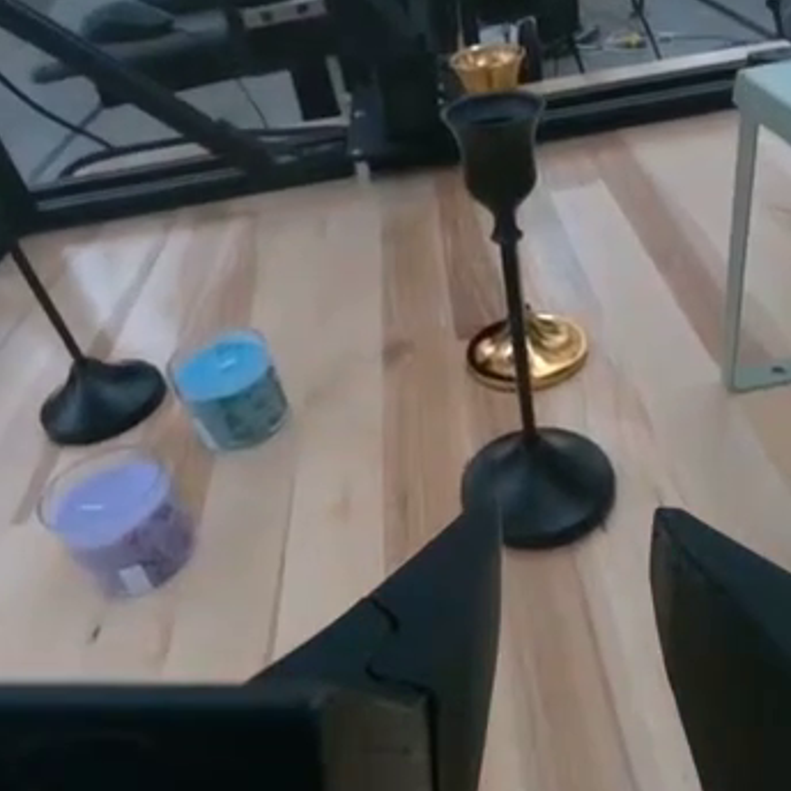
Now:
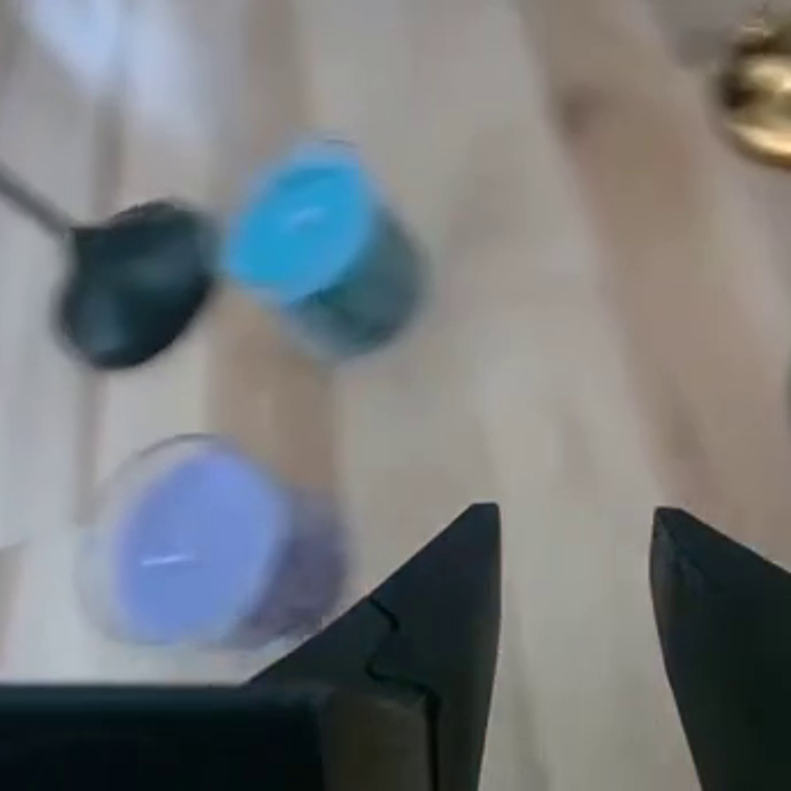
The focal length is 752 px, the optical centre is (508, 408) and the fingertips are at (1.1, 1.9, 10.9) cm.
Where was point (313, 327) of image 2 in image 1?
[212, 426]
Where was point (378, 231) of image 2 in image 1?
[267, 376]
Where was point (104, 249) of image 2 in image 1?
[88, 373]
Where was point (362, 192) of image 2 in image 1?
[263, 356]
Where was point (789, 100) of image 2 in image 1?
[500, 357]
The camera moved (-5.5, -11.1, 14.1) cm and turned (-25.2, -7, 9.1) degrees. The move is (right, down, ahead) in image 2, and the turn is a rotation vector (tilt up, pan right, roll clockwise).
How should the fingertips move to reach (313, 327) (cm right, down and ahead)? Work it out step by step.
Same point in image 1: (212, 426)
Lens distortion: small
Corrected for the turn = (212, 426) rotated by (25.2, 7, -9.1) degrees = (276, 127)
Shift in y = 127 - 327 = -200 px
Pixels from centre = 127 - 408 = -281 px
Depth = (focal length * move down - pixels from centre * move ahead) / shift = (752 * (-11.1) - (-281) * 14.1) / (-200) = (-8347.2 - (-3962.1)) / (-200) = -4385.1 / (-200) = 21.9 cm
Right of the camera = (x - centre x) * depth / focal length = (313 - 508) * 21.9 / 752 = -5.7 cm
Down from the camera = (y - centre y) * depth / focal length = (327 - 408) * 21.9 / 752 = -2.4 cm
From the fingertips = (right, down, depth) - fingertips = (-5.7, -2.4, 21.9) - (1.1, 1.9, 10.9) = (-6.8, -4.3, 11.0) cm
Between the fingers? no
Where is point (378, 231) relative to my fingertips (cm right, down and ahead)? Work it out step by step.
Same point in image 1: (267, 376)
Lens distortion: small
Corrected for the turn = (267, 376) rotated by (25.2, 7, -9.1) degrees = (315, 60)
Shift in y = 60 - 231 = -171 px
Pixels from centre = 60 - 408 = -348 px
Depth = (focal length * move down - pixels from centre * move ahead) / shift = (752 * (-11.1) - (-348) * 14.1) / (-171) = (-8347.2 - (-4906.8)) / (-171) = -3440.4 / (-171) = 20.1 cm
Right of the camera = (x - centre x) * depth / focal length = (378 - 508) * 20.1 / 752 = -3.5 cm
Down from the camera = (y - centre y) * depth / focal length = (231 - 408) * 20.1 / 752 = -4.7 cm
From the fingertips = (right, down, depth) - fingertips = (-3.5, -4.7, 20.1) - (1.1, 1.9, 10.9) = (-4.6, -6.6, 9.2) cm
Between the fingers? no
